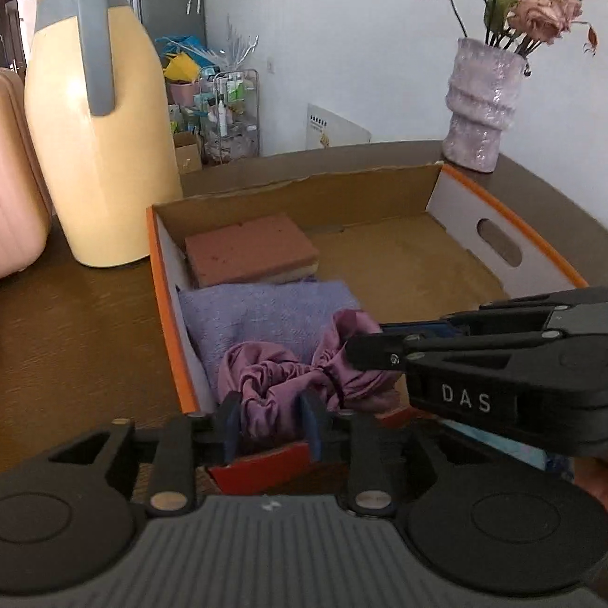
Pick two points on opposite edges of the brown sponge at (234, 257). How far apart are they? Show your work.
True size ≈ 10.4 cm
Opposite edges: (191, 267), (310, 242)
Size in pixels = √((310 − 191)² + (267 − 242)²) = 122 px
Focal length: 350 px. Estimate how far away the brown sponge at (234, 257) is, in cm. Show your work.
Distance = focal length × true size / size in pixels = 350 × 10.4 / 122 = 29.8 cm
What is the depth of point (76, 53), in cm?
17.8
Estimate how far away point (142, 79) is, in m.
0.233
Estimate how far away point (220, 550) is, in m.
0.045
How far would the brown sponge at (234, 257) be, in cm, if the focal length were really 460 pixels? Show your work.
Distance = focal length × true size / size in pixels = 460 × 10.4 / 122 = 39.2 cm
